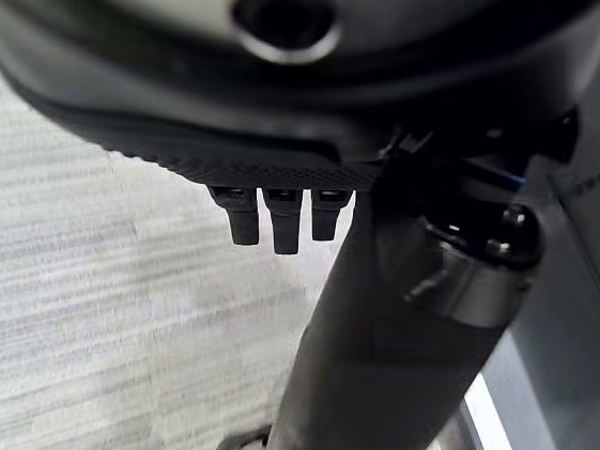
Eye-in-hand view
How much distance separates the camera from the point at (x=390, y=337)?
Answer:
approximately 2.9 inches
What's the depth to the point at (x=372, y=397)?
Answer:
approximately 3.2 inches
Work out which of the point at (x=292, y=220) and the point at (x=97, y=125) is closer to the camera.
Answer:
the point at (x=97, y=125)
